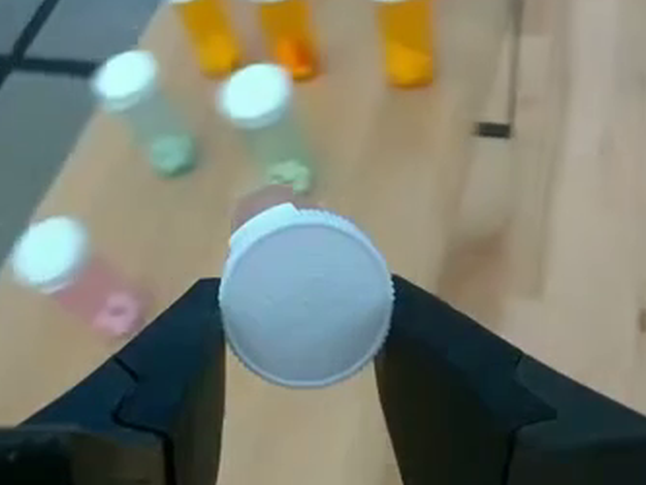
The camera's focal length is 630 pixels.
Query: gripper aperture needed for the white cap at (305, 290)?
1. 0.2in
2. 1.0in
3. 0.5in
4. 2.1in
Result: 2. 1.0in
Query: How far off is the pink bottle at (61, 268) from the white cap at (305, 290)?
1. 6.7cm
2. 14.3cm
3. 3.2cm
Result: 2. 14.3cm
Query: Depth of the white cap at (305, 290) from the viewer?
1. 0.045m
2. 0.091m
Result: 2. 0.091m
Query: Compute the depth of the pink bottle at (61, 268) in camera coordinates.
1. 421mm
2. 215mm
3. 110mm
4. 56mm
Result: 2. 215mm
